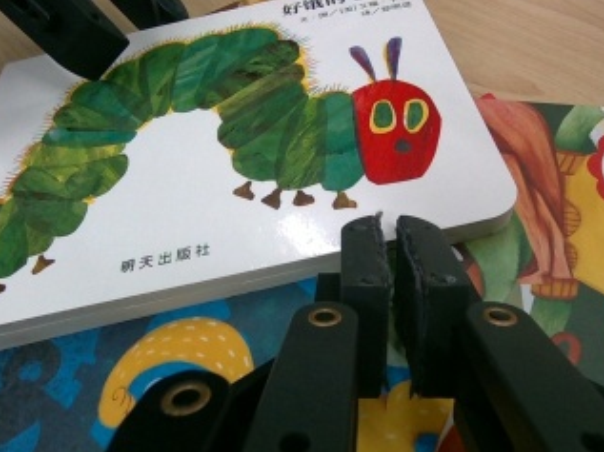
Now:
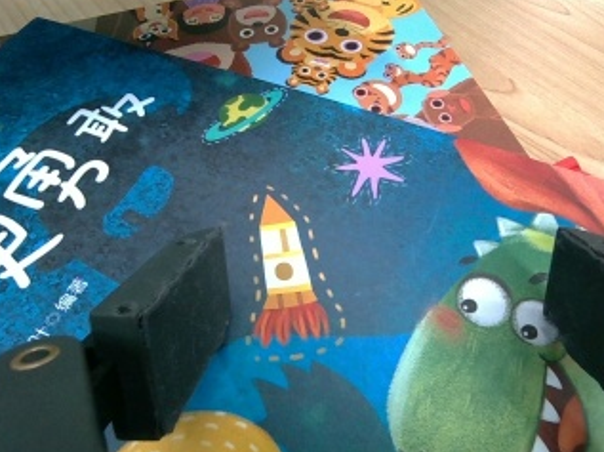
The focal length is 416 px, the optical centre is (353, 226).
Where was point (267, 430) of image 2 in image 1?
[232, 324]
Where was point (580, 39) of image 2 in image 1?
out of view
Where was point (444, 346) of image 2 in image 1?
hidden
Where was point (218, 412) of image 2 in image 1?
[194, 318]
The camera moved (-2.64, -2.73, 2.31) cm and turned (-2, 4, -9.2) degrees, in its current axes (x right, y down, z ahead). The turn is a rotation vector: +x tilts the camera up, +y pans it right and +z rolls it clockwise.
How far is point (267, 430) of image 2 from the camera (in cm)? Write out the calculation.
In image 1: (232, 324)
Lens distortion: small
With the camera's turn undone = (232, 324) rotated by (2, -4, 9.2) degrees = (188, 288)
Shift in y = 288 - 430 = -142 px
Pixels from centre = 288 - 226 = 62 px
Depth = (focal length * move down - pixels from centre * move ahead) / shift = (416 * (-2.73) - 62 * 2.31) / (-142) = (-1135.68 - 143.22) / (-142) = -1278.9 / (-142) = 9.0 cm
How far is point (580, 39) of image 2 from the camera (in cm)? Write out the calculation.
In image 1: out of view, so can't triangulate
Estimated depth: about 19.5 cm
